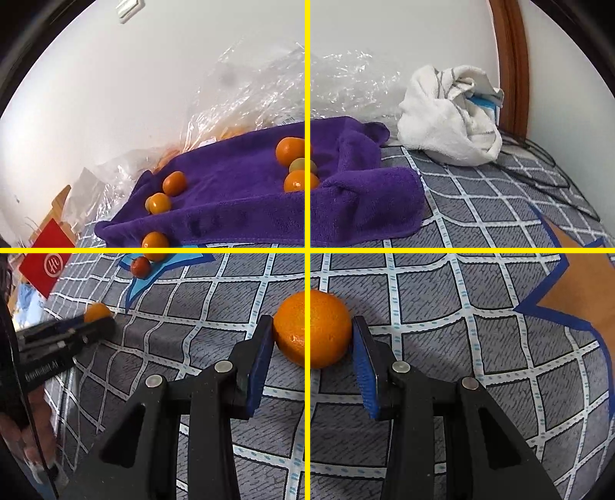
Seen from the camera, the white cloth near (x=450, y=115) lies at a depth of 178 millimeters.
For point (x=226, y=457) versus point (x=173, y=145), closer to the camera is point (x=226, y=457).
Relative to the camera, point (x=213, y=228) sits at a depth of 195 millimeters.
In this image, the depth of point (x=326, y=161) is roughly 260 millimeters.
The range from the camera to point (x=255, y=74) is 343 millimeters.
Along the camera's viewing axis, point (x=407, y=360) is 105 millimeters out.
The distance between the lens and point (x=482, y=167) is 207 millimeters.
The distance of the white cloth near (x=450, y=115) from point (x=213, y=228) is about 258 millimeters.
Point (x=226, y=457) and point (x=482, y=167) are 317 millimeters apart.
